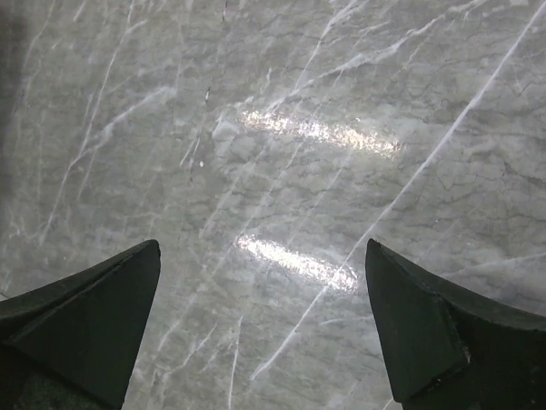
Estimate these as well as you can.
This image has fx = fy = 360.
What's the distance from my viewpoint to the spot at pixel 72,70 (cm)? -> Around 37.1 cm
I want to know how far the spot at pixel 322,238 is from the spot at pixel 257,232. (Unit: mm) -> Around 52 mm
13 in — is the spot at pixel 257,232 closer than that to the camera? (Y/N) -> Y
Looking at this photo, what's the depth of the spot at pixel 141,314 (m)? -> Around 0.128 m
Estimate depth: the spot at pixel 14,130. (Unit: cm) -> Around 42.5 cm
